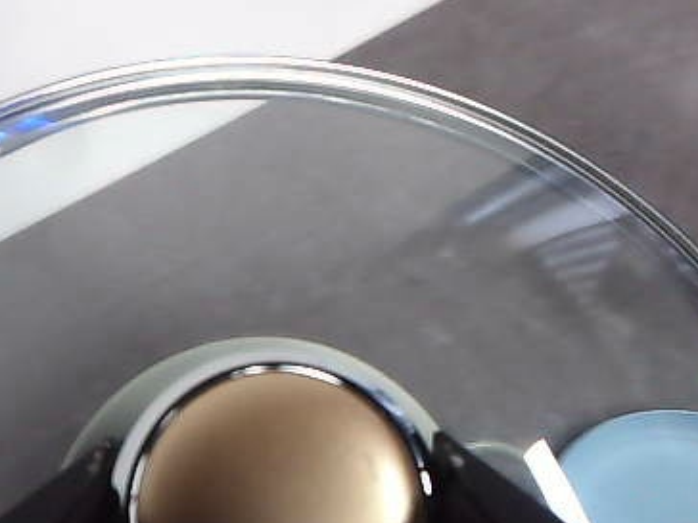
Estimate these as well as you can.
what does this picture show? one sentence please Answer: it's a close-up of a clear glass lid with a shiny bronze-coloured knob, with dark gripper fingers on either side of the knob.
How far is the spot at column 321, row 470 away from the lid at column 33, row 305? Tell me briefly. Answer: 681mm
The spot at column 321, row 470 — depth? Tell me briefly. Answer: Estimated at 105mm.
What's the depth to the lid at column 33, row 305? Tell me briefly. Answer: The depth is 731mm.
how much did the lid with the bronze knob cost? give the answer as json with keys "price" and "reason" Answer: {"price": null, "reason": "can't tell from the photo, no price is shown"}
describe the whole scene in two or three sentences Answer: a see-through lid with a metal rim fills most of the view, and its round golden-brown knob sits at the bottom between two dark gripper fingers. underneath is a grey surface, with a white area in the top left. a light blue round object and a small white strip show at the bottom right.
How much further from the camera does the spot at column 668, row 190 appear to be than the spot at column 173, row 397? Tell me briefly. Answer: The spot at column 668, row 190 is 699mm farther back.
